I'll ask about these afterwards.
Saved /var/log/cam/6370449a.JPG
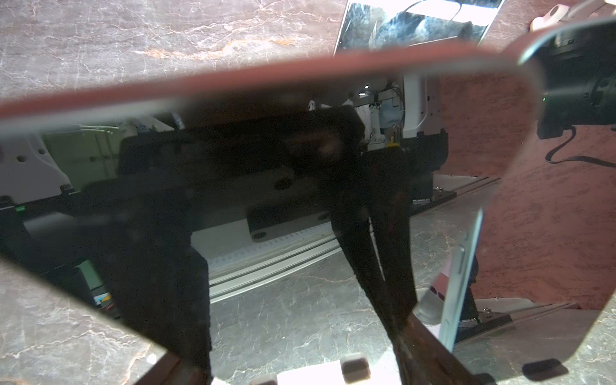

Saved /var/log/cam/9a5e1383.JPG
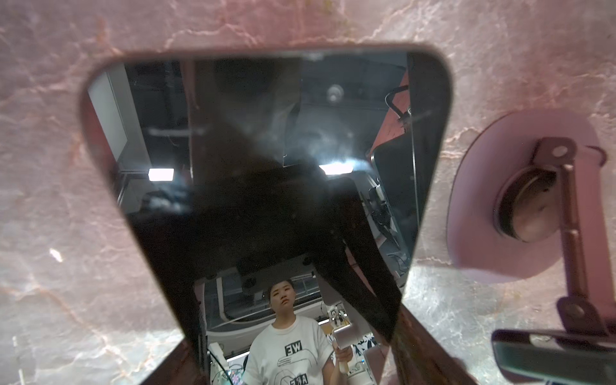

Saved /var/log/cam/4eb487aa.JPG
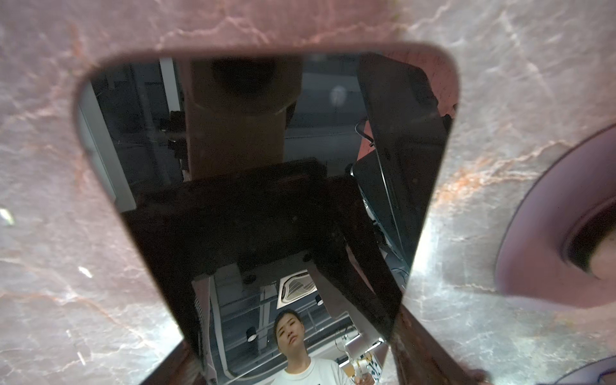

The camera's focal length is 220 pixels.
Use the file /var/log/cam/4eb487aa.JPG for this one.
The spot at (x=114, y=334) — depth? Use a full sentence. The range from the camera to the spot at (x=114, y=334) is 10.0 cm.
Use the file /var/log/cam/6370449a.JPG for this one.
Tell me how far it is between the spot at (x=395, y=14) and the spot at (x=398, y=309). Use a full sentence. The distance of the spot at (x=395, y=14) from the spot at (x=398, y=309) is about 13.0 cm.
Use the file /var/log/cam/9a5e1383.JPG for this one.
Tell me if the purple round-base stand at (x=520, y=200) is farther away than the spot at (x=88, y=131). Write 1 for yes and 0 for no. 1
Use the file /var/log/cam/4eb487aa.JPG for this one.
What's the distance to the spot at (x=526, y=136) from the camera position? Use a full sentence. The camera sees the spot at (x=526, y=136) at a depth of 6.8 cm.
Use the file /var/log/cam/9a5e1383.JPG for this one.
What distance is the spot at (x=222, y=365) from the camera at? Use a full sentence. The photo places the spot at (x=222, y=365) at a depth of 10.3 cm.
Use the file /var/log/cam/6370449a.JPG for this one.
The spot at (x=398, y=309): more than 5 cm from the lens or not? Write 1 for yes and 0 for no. 1
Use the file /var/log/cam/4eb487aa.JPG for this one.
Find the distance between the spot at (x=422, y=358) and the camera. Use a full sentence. The camera's distance to the spot at (x=422, y=358) comes out to 7.0 cm.
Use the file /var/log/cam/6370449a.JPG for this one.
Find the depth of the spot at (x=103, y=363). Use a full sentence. The depth of the spot at (x=103, y=363) is 16.0 cm.
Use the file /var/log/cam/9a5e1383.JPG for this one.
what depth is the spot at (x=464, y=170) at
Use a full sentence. The estimated depth of the spot at (x=464, y=170) from the camera is 9.8 cm.
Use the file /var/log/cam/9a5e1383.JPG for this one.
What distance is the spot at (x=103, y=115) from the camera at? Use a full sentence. The spot at (x=103, y=115) lies at roughly 7.4 cm from the camera.
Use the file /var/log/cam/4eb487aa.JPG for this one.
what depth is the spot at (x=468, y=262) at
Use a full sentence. The spot at (x=468, y=262) has a depth from the camera of 8.8 cm.
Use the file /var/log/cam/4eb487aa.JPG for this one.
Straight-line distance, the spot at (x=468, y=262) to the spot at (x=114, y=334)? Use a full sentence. Going straight from the spot at (x=468, y=262) to the spot at (x=114, y=334) covers 15.9 cm.
